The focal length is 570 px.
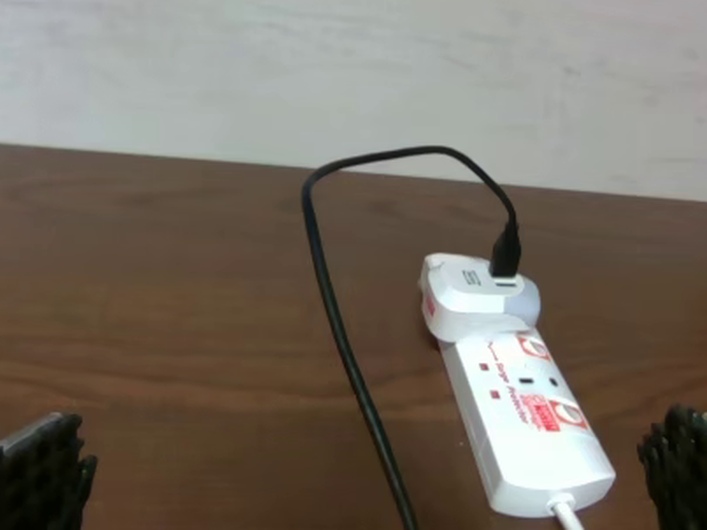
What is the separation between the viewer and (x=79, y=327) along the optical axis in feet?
1.178

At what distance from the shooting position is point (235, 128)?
592 millimetres

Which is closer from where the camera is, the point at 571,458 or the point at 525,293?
the point at 571,458

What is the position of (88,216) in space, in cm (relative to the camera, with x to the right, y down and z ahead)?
(-22.3, -4.1, 47.5)

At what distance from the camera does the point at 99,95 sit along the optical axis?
560mm

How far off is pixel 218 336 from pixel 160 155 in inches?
12.09

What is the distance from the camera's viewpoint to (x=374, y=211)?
537mm

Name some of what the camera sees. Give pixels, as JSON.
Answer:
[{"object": "black cable", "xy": [358, 383]}]

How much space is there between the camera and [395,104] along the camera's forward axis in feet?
1.941

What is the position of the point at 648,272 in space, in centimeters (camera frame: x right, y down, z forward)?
(25.5, 0.7, 49.1)

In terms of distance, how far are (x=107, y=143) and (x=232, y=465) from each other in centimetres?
42.7

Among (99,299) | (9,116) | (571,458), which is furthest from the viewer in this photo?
(9,116)

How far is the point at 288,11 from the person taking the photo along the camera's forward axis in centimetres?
53.4

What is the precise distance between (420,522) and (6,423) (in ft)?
0.707

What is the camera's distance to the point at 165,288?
40.3 cm

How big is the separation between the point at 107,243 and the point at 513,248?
305 mm

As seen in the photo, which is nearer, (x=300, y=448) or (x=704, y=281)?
(x=300, y=448)

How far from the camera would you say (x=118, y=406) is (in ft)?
1.013
